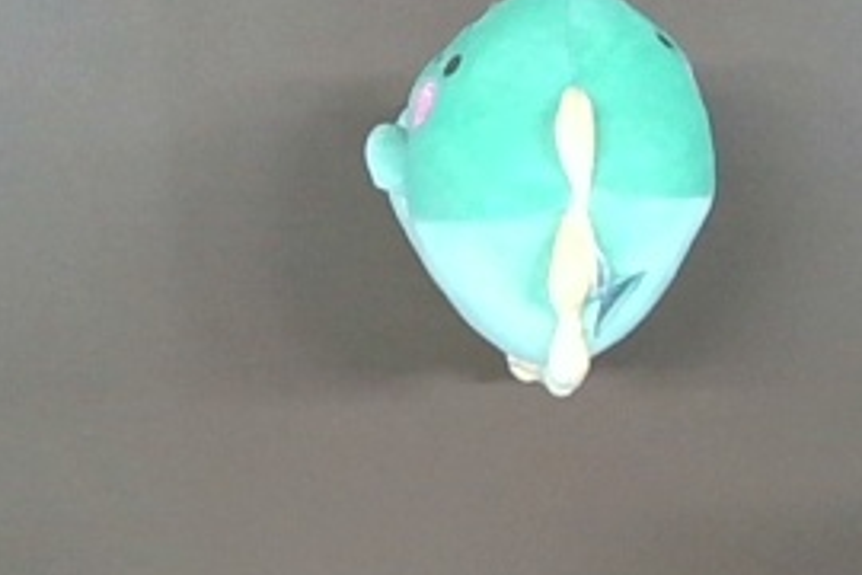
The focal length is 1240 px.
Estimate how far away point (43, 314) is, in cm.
56.3
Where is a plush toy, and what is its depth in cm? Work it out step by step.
Pixel: (544, 164)
Opposite edges: (441, 287), (681, 48)
Size in the image = sqrt((681 - 441)^2 + (287 - 48)^2) = 339 px
True size ≈ 11.1 cm
Distance = focal length * true size / size in the image = 1240 * 11.1 / 339 = 40.6 cm
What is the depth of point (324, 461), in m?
0.569
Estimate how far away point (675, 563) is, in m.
0.571
